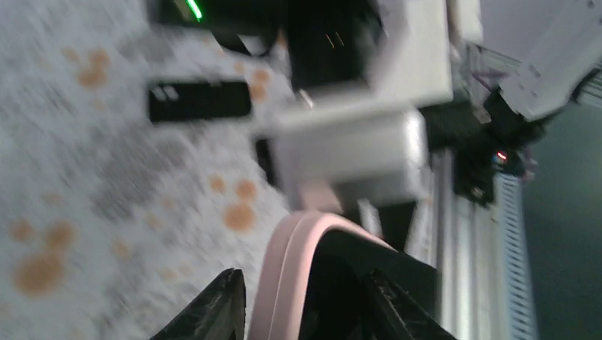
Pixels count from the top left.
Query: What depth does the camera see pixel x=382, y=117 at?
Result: roughly 8.4 cm
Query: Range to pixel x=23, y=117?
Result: roughly 41.7 cm
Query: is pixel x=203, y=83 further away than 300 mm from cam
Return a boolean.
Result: true
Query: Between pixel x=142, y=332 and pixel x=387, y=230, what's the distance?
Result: roughly 31.2 cm
